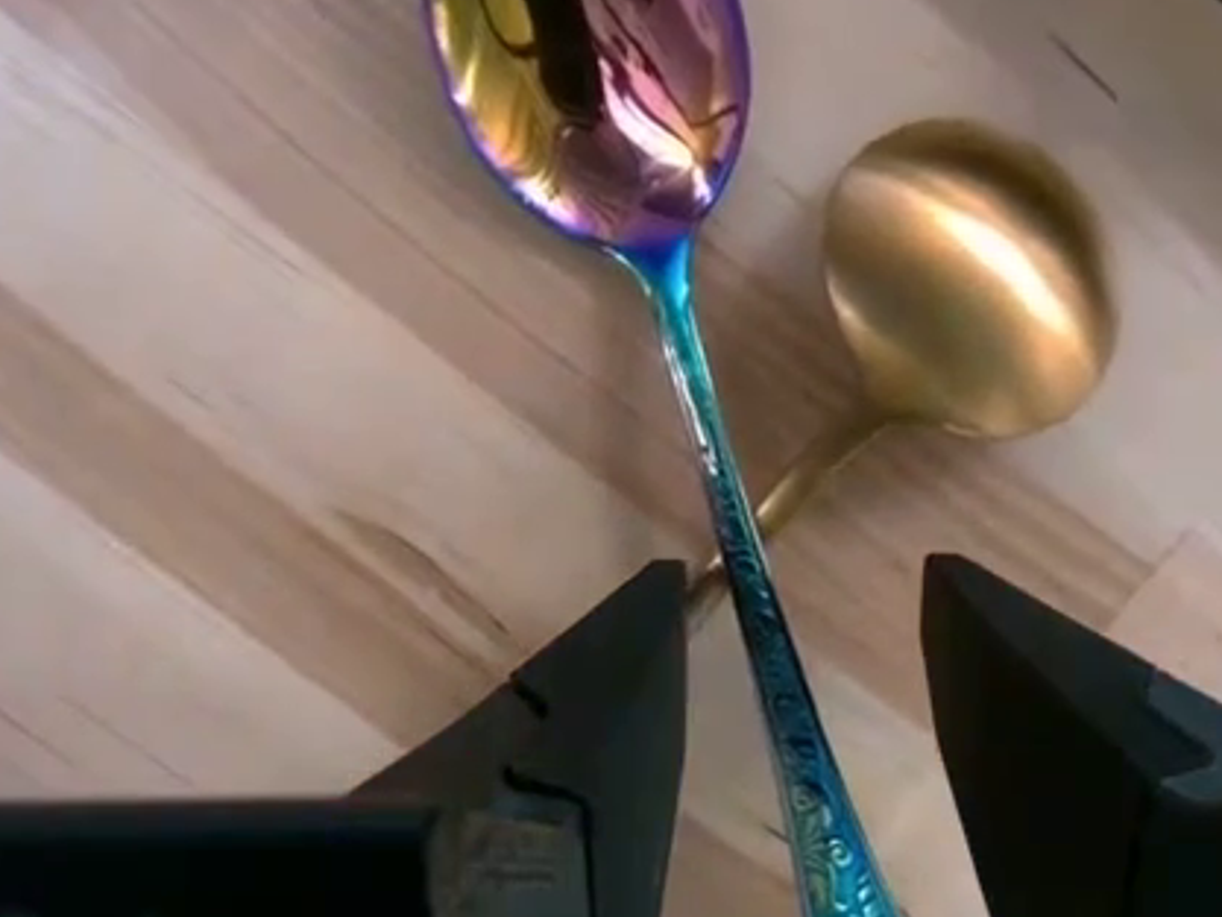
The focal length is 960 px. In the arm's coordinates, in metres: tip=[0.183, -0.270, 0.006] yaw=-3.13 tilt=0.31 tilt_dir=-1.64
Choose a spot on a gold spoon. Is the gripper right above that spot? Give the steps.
Gold spoon: at (965, 270)
Going straight down, the gripper lands at: (793, 569)
Gap right in the image ≈ 0.019 m
Gap up in the image ≈ 0.038 m
Image right, in the arm's axes = (cos(yaw), sin(yaw)) = (cos(-3.13), sin(-3.13)) = (-1.000, -0.012)
Image up, in the arm's axes = (-sin(yaw), cos(yaw)) = (0.012, -1.000)
Move = gap right × image right + gap up × image up = 0.019 × (-1.000, -0.012) + 0.038 × (0.012, -1.000) = (-0.019, -0.038) m
Goal = tip + move = (0.183, -0.270) + (-0.019, -0.038) = (0.164, -0.308) m
Distance to move = √((-0.019)² + (-0.038)²) = 0.042 m
Lined up (within 0.02 m)? 0.042 ≥ 0.02, so no
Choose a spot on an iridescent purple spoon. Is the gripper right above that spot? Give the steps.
Iridescent purple spoon: at (599, 54)
Going straight down, the gripper lands at: (793, 569)
Gap right in the image ≈ -0.024 m
Gap up in the image ≈ 0.062 m
Image right, in the arm's axes = (cos(yaw), sin(yaw)) = (cos(-3.13), sin(-3.13)) = (-1.000, -0.012)
Image up, in the arm's axes = (-sin(yaw), cos(yaw)) = (0.012, -1.000)
Move = gap right × image right + gap up × image up = -0.024 × (-1.000, -0.012) + 0.062 × (0.012, -1.000) = (0.025, -0.062) m
Goal = tip + move = (0.183, -0.270) + (0.025, -0.062) = (0.208, -0.332) m
Distance to move = √(0.025² + (-0.062)²) = 0.067 m
Lined up (within 0.02 m)? 0.067 ≥ 0.02, so no
